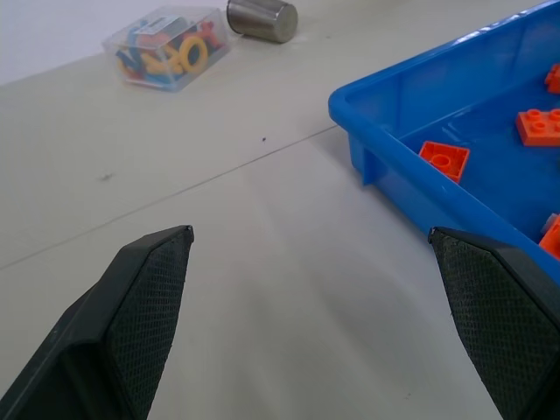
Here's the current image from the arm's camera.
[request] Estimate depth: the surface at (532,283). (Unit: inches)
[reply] The camera sees the surface at (532,283) at a depth of 2.5 in.
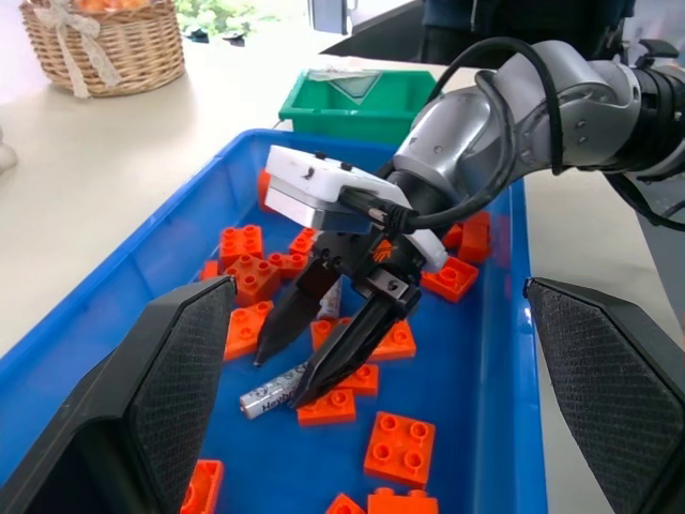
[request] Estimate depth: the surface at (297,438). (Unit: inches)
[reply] The camera sees the surface at (297,438) at a depth of 8.4 in.
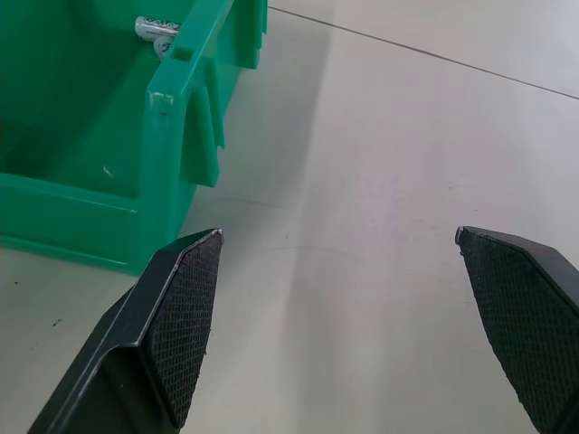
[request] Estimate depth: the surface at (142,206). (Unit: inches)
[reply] The camera sees the surface at (142,206) at a depth of 4.9 in.
